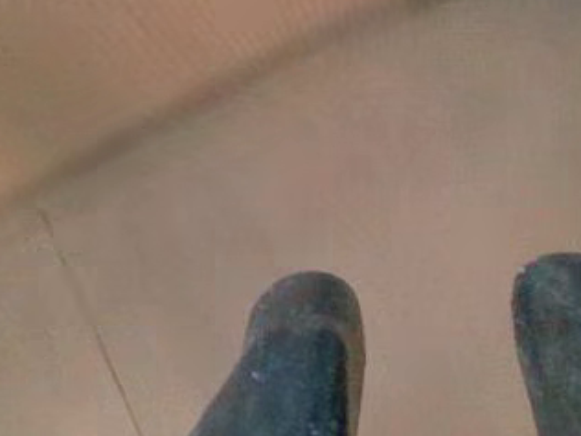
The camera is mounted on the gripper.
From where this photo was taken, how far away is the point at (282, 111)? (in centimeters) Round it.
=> Its depth is about 69 cm.
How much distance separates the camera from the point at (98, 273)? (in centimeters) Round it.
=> Roughly 69 cm.
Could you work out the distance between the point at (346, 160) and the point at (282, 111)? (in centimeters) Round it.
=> It's about 8 cm.
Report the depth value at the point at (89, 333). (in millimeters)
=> Its depth is about 678 mm.
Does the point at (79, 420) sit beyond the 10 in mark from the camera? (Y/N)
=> Y.
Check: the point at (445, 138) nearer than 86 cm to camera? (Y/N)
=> Y.
